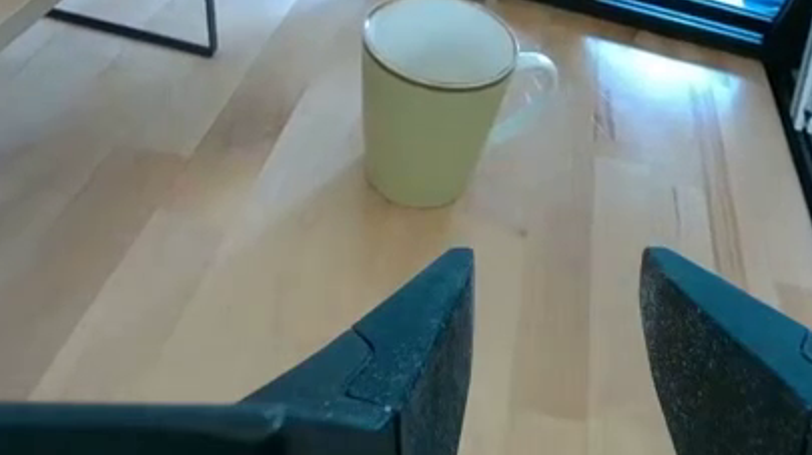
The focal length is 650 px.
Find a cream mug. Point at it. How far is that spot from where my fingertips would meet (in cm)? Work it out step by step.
Where the fingertips would meet: at (555, 272), depth ~ 11.0 cm
Cream mug: at (446, 61), depth ~ 37.3 cm
Ahead = object depth - fingertip depth = 37.3 - 11.0 = 26.3 cm
Right of the fingertips ~ -3.8 cm
Down from the fingertips ~ -7.5 cm
Straight-line distance = sqrt(ahead**2 + right**2 + down**2) = sqrt(26.3**2 + (-3.8)**2 + (-7.5)**2) = 27.6 cm
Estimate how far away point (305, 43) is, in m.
0.56
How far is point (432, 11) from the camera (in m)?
0.39
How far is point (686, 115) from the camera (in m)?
0.61
